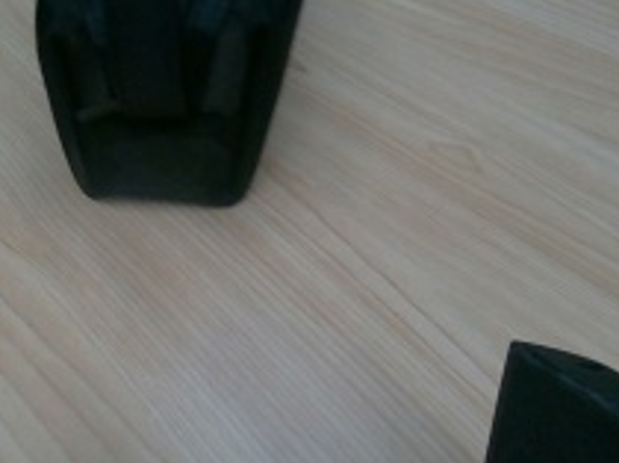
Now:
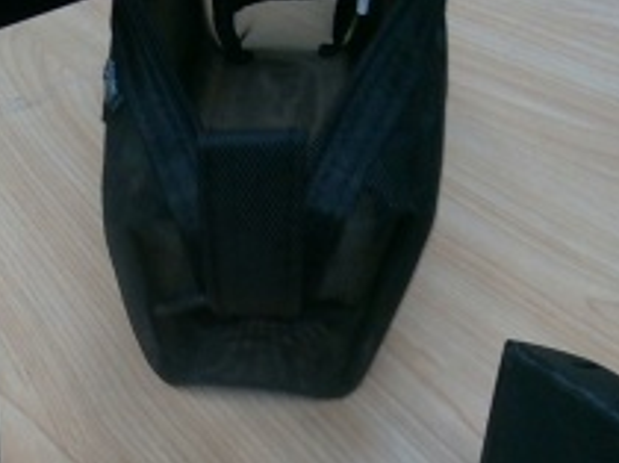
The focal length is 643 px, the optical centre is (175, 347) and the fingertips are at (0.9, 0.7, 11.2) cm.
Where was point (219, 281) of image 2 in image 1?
[124, 83]
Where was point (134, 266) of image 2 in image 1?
[59, 75]
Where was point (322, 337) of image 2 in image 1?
[211, 149]
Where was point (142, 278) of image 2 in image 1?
[66, 85]
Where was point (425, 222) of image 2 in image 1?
[284, 41]
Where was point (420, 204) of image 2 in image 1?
[276, 19]
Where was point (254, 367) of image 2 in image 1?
[159, 176]
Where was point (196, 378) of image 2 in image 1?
[112, 191]
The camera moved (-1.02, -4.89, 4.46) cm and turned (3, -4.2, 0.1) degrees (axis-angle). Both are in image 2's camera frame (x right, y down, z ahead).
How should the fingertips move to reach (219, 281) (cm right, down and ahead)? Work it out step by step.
Same point in image 1: (124, 83)
Lens distortion: small
Corrected for the turn = (124, 83) rotated by (-3, 4.2, -0.1) degrees = (171, 122)
Disparity in y = 122 - 281 = -159 px
Pixels from centre = 122 - 347 = -225 px
Depth = (focal length * move down - pixels from centre * move ahead) / disparity = (643 * (-4.89) - (-225) * 4.46) / (-159) = (-3144.27 - (-1003.5)) / (-159) = -2140.77 / (-159) = 13.5 cm
Right of the camera = (x - centre x) * depth / focal length = (219 - 175) * 13.5 / 643 = 0.9 cm
Down from the camera = (y - centre y) * depth / focal length = (281 - 347) * 13.5 / 643 = -1.4 cm
From the fingertips = (right, down, depth) - fingertips = (0.9, -1.4, 13.5) - (0.9, 0.7, 11.2) = (0.0, -2.1, 2.3) cm
If I closed now, would that point be between the fingertips? no
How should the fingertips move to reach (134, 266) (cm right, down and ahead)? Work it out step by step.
Same point in image 1: (59, 75)
Lens distortion: small
Corrected for the turn = (59, 75) rotated by (-3, 4.2, -0.1) degrees = (109, 117)
Disparity in y = 117 - 266 = -149 px
Pixels from centre = 117 - 347 = -230 px
Depth = (focal length * move down - pixels from centre * move ahead) / disparity = (643 * (-4.89) - (-230) * 4.46) / (-149) = (-3144.27 - (-1025.8)) / (-149) = -2118.47 / (-149) = 14.2 cm
Right of the camera = (x - centre x) * depth / focal length = (134 - 175) * 14.2 / 643 = -0.9 cm
Down from the camera = (y - centre y) * depth / focal length = (266 - 347) * 14.2 / 643 = -1.8 cm
From the fingertips = (right, down, depth) - fingertips = (-0.9, -1.8, 14.2) - (0.9, 0.7, 11.2) = (-1.8, -2.5, 3.0) cm
If I closed now, would that point be between the fingertips? no
